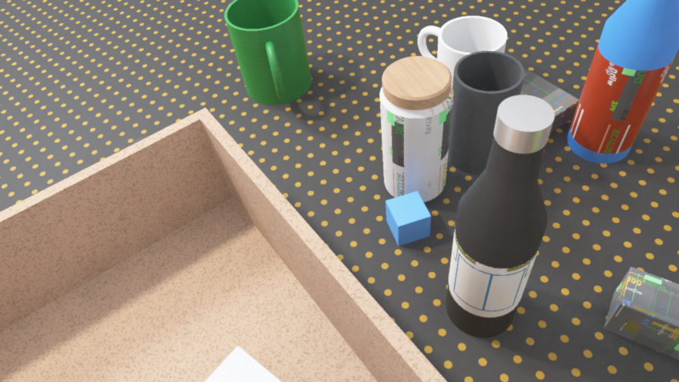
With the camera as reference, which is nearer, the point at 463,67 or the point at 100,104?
the point at 463,67

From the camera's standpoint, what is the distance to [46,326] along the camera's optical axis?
0.488 m

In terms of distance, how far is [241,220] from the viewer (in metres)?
0.545

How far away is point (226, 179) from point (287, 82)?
0.174 meters

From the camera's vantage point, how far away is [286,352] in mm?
447

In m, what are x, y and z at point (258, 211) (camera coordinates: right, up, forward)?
(-0.076, -0.019, 0.476)

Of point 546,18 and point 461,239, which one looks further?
point 546,18

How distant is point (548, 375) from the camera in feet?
1.364

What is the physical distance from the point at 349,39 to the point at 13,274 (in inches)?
20.12

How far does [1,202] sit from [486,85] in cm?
57.0

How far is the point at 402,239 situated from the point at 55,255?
1.067 feet

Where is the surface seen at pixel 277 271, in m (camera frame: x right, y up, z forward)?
(-0.060, -0.079, 0.501)

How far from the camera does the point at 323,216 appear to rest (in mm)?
542

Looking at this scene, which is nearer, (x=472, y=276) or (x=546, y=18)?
(x=472, y=276)

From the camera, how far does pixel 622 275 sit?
1.526ft

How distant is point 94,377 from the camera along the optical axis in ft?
1.478

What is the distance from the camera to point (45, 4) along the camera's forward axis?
90.3 cm
